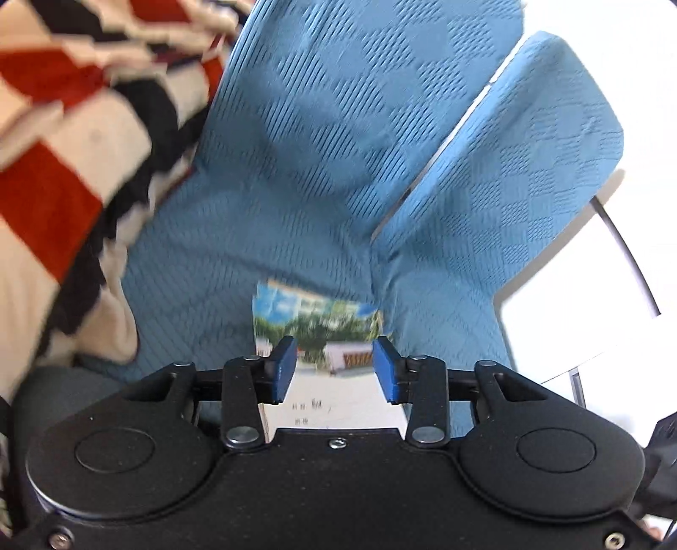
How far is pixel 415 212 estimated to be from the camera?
1.733ft

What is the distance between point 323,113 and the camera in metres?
0.45

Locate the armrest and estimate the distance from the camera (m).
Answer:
(507, 190), 0.504 m

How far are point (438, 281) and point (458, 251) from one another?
0.254 ft

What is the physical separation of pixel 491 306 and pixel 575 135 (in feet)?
1.50

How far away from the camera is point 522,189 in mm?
503

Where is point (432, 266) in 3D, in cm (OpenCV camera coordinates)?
(19.9, -0.3, 66.0)

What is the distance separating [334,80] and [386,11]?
135mm

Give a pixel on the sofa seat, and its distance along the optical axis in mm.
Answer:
[262, 237], 485 mm

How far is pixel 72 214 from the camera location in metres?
0.21

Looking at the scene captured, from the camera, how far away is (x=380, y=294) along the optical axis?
55.1 centimetres

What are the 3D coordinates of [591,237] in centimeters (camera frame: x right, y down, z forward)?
(60.2, -7.2, 57.7)

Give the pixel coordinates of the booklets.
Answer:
[315, 321]

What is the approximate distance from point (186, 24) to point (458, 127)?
1.600ft

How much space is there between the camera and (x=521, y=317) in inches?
28.16

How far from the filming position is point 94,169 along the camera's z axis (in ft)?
0.76

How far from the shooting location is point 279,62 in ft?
1.27

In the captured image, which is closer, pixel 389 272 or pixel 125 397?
pixel 125 397

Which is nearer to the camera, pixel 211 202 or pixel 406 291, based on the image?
pixel 211 202

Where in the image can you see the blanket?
[64,169]

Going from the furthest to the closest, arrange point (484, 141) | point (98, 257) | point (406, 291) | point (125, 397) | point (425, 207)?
1. point (406, 291)
2. point (425, 207)
3. point (484, 141)
4. point (98, 257)
5. point (125, 397)
